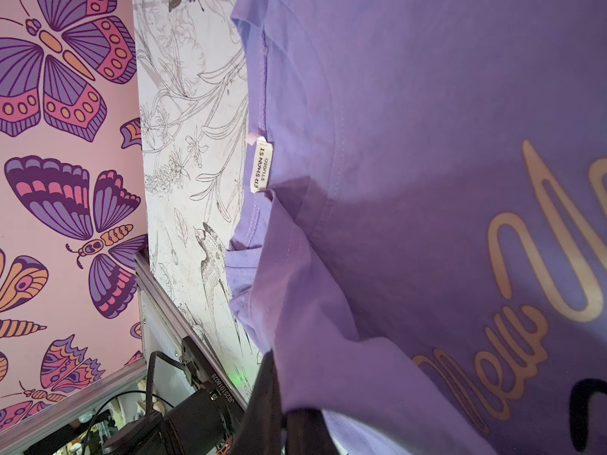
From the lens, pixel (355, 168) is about 6.0 in away.
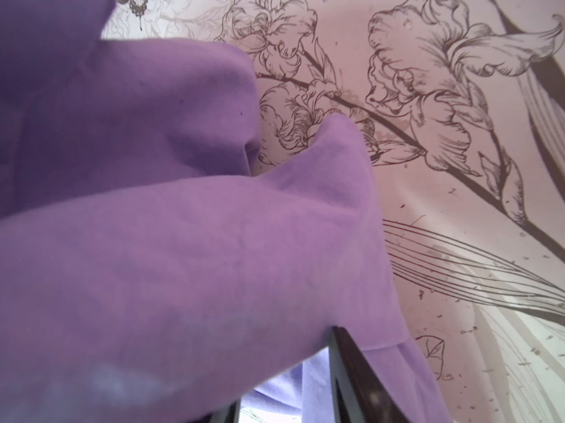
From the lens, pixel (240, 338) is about 3.5 in away.
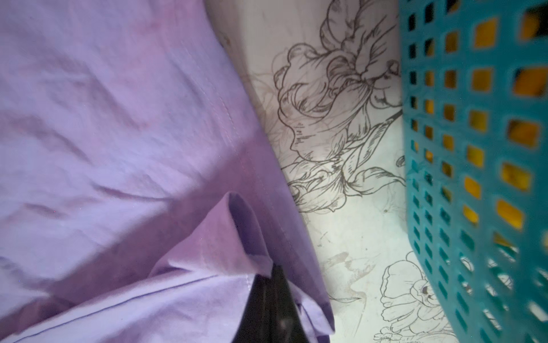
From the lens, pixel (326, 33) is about 4.0 in away.
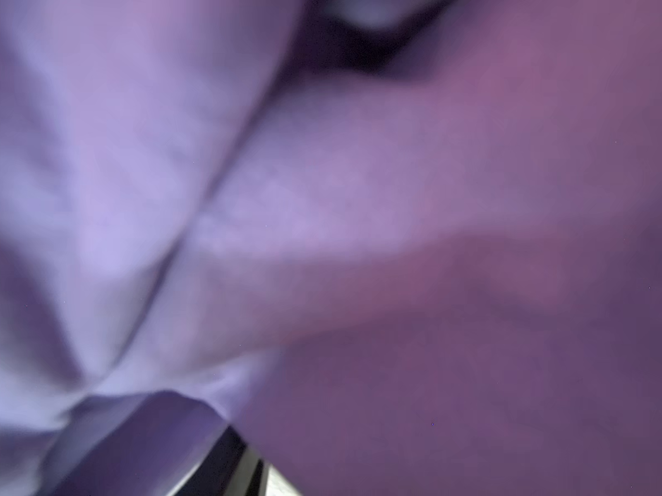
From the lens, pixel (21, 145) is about 2.0 in away.
